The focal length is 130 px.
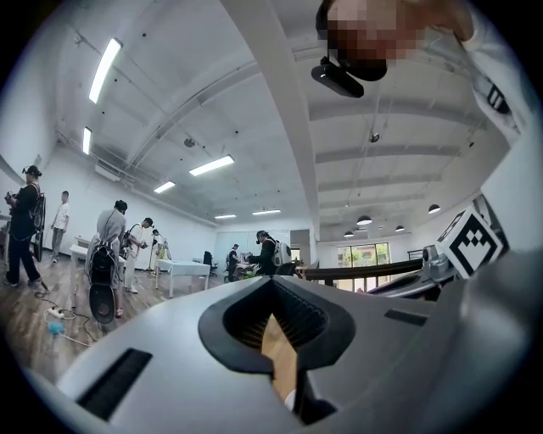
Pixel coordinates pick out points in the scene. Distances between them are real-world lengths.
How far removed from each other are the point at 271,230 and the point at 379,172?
16.206 feet

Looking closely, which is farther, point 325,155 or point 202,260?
point 202,260

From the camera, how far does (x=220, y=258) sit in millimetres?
5990

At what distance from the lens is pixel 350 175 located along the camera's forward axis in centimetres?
385.8

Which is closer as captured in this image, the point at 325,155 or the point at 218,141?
the point at 218,141

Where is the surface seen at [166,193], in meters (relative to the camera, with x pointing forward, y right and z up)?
(4.342, -4.277, 0.902)

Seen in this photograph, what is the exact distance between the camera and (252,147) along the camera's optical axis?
298.4 cm

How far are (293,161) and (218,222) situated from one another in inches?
199.85

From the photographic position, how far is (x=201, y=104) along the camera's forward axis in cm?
166.3

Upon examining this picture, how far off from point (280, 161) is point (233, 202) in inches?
133.79

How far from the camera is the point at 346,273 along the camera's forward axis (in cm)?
79.6

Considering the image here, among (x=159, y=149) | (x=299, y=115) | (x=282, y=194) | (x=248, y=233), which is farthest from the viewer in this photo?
(x=248, y=233)

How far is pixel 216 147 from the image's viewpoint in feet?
9.526

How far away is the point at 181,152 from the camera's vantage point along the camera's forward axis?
2.920 metres

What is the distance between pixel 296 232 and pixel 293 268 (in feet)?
15.794

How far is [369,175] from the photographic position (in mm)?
3754

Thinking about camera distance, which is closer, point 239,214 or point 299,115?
point 299,115

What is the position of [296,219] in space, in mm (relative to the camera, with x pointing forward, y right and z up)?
(5806, 1143, -195)

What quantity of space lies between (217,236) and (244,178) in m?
3.749

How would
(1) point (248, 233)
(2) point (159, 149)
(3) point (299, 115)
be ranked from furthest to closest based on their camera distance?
1. (1) point (248, 233)
2. (2) point (159, 149)
3. (3) point (299, 115)

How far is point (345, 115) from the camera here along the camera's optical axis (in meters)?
1.944

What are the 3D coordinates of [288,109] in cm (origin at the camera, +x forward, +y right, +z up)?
(83.6, 13.6, 83.7)

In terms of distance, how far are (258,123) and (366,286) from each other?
9.626 meters
